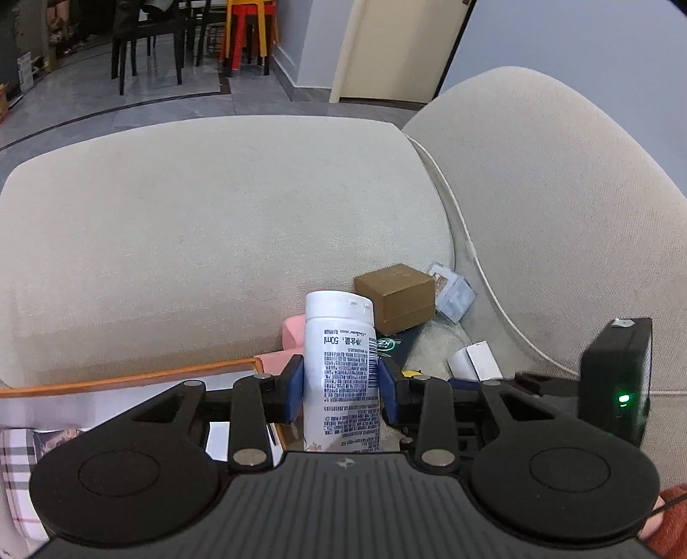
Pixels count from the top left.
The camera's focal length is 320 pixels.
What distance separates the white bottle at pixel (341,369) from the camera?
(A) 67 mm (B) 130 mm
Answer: (B) 130 mm
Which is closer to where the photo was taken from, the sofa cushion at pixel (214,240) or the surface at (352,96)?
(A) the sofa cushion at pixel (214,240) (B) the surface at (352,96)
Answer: (A) the sofa cushion at pixel (214,240)
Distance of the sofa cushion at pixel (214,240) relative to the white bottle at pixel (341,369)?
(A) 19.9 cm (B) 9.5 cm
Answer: (A) 19.9 cm
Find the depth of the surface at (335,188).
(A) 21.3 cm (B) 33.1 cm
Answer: (B) 33.1 cm
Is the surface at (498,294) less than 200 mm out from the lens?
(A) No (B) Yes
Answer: (A) No
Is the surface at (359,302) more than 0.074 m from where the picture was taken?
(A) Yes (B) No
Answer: (A) Yes
